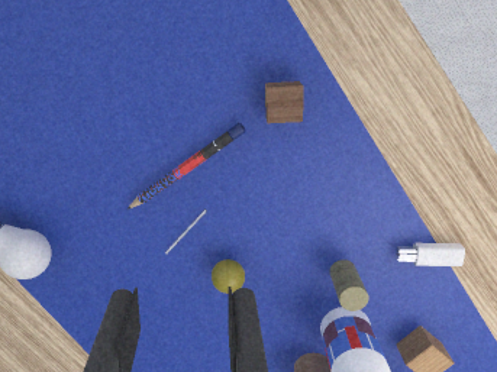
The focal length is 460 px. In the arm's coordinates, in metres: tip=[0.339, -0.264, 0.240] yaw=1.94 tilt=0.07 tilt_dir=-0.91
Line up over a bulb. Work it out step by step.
Bulb: pixel (10, 245)
Spot straight below the gripper: (217, 145)
Gap right in the image ~ -0.175 m
Gap up in the image ~ -0.081 m
Image right, in the arm's axes = (cos(yaw), sin(yaw)) = (cos(1.94), sin(1.94)) = (-0.361, 0.933)
Image up, in the arm's axes = (-sin(yaw), cos(yaw)) = (-0.933, -0.361)
Move = gap right * image right + gap up * image up = -0.175 * (-0.361, 0.933) + (-0.081) * (-0.933, -0.361) = (0.139, -0.134) m
Target = tip + move = (0.339, -0.264) + (0.139, -0.134) = (0.478, -0.398) m
Distance to move = sqrt(0.139**2 + (-0.134)**2) = 0.193 m
Lined up before the move (within 0.02 m)? 0.193 >= 0.02, so no
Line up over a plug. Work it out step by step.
Plug: pixel (432, 254)
Spot straight below the gripper: (217, 145)
Gap right in the image ~ 0.186 m
Gap up in the image ~ -0.093 m
Image right, in the arm's axes = (cos(yaw), sin(yaw)) = (cos(1.94), sin(1.94)) = (-0.361, 0.933)
Image up, in the arm's axes = (-sin(yaw), cos(yaw)) = (-0.933, -0.361)
Move = gap right * image right + gap up * image up = 0.186 * (-0.361, 0.933) + (-0.093) * (-0.933, -0.361) = (0.020, 0.207) m
Target = tip + move = (0.339, -0.264) + (0.020, 0.207) = (0.359, -0.057) m
Distance to move = sqrt(0.020**2 + 0.207**2) = 0.208 m
Lined up before the move (within 0.02 m)? 0.208 >= 0.02, so no
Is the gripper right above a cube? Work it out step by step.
Cube: pixel (284, 102)
Spot straight below the gripper: (217, 145)
Gap right in the image ~ 0.052 m
Gap up in the image ~ 0.038 m
Image right, in the arm's axes = (cos(yaw), sin(yaw)) = (cos(1.94), sin(1.94)) = (-0.361, 0.933)
Image up, in the arm's axes = (-sin(yaw), cos(yaw)) = (-0.933, -0.361)
Move = gap right * image right + gap up * image up = 0.052 * (-0.361, 0.933) + 0.038 * (-0.933, -0.361) = (-0.054, 0.035) m
Target = tip + move = (0.339, -0.264) + (-0.054, 0.035) = (0.285, -0.229) m
Distance to move = sqrt((-0.054)**2 + 0.035**2) = 0.064 m
Lined up (within 0.02 m)? 0.064 >= 0.02, so no
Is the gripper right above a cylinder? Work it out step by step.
Cylinder: pixel (348, 285)
Spot straight below the gripper: (217, 145)
Gap right in the image ~ 0.110 m
Gap up in the image ~ -0.109 m
Image right, in the arm's axes = (cos(yaw), sin(yaw)) = (cos(1.94), sin(1.94)) = (-0.361, 0.933)
Image up, in the arm's axes = (-sin(yaw), cos(yaw)) = (-0.933, -0.361)
Move = gap right * image right + gap up * image up = 0.110 * (-0.361, 0.933) + (-0.109) * (-0.933, -0.361) = (0.062, 0.142) m
Target = tip + move = (0.339, -0.264) + (0.062, 0.142) = (0.401, -0.122) m
Distance to move = sqrt(0.062**2 + 0.142**2) = 0.155 m
Lined up (within 0.02 m)? 0.155 >= 0.02, so no
